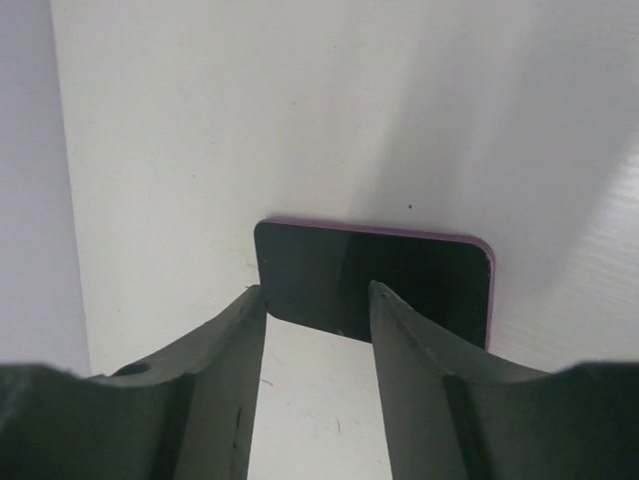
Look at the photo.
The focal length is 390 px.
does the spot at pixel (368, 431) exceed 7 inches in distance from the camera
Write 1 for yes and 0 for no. 1
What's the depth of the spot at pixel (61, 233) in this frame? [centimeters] 42.5
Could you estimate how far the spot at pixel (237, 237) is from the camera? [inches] 11.4
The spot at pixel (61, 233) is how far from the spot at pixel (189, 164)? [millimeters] 230
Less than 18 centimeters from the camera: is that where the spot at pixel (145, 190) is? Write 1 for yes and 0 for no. 0
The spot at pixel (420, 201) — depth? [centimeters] 20.1
